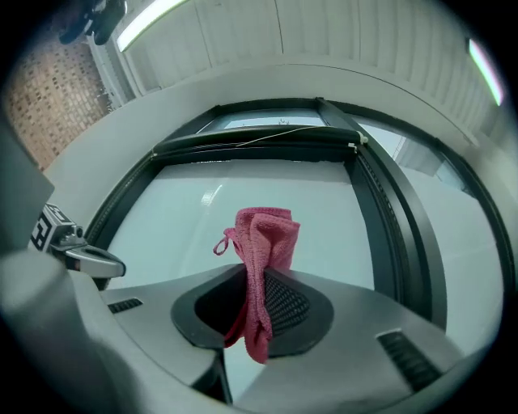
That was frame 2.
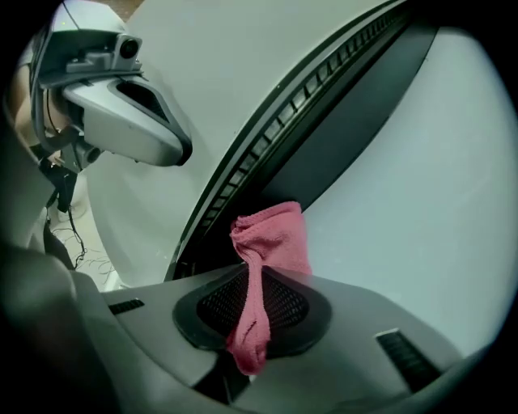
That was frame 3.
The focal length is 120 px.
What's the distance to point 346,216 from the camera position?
I'd say 10 centimeters.

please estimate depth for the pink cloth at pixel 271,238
Maybe 12 centimeters.

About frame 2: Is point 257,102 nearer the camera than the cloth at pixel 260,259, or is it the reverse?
The cloth at pixel 260,259 is closest.

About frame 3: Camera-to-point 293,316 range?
Estimated at 6 centimeters.

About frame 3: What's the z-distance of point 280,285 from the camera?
It's roughly 8 centimeters from the lens.

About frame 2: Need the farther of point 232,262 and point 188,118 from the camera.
Point 188,118 is deeper.

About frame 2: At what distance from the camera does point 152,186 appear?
43 centimeters.

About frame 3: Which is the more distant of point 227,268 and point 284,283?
point 227,268

